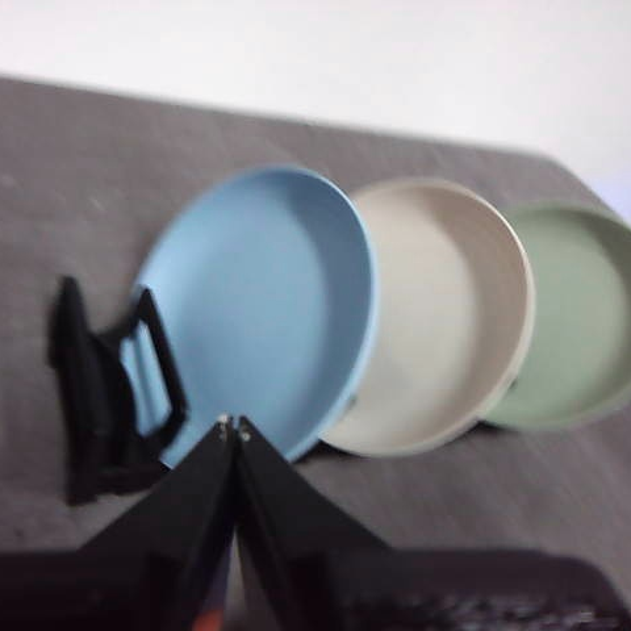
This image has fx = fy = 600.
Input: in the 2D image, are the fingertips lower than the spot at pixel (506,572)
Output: no
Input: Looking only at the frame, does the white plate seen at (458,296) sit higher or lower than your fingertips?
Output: higher
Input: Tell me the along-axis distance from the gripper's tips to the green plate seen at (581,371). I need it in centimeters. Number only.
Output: 31.4
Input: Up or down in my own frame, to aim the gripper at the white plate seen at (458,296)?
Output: down
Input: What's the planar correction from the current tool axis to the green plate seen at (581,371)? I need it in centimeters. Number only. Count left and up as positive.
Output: (-27.5, -13.5)
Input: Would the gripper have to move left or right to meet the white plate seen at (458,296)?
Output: right
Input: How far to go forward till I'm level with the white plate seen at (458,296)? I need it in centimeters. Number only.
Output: 27.7
